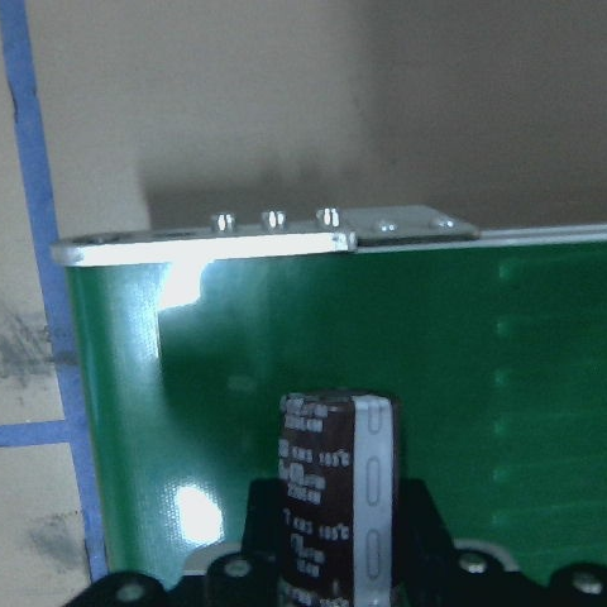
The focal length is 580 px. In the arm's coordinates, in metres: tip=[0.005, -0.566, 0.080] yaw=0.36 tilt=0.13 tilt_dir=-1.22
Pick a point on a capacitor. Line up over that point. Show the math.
Capacitor: pixel (339, 471)
Going straight down, the gripper lands at: (335, 515)
Gap right in the image ≈ -0.001 m
Gap up in the image ≈ 0.028 m
Image right, in the arm's axes = (cos(yaw), sin(yaw)) = (cos(0.36), sin(0.36)) = (0.936, 0.352)
Image up, in the arm's axes = (-sin(yaw), cos(yaw)) = (-0.352, 0.936)
Move = gap right × image right + gap up × image up = -0.001 × (0.936, 0.352) + 0.028 × (-0.352, 0.936) = (-0.011, 0.026) m
Target = tip + move = (0.005, -0.566) + (-0.011, 0.026) = (-0.006, -0.540) m
Distance to move = √((-0.011)² + 0.026²) = 0.028 m
Lined up to begin with (within 0.02 m)? 0.028 ≥ 0.02, so no
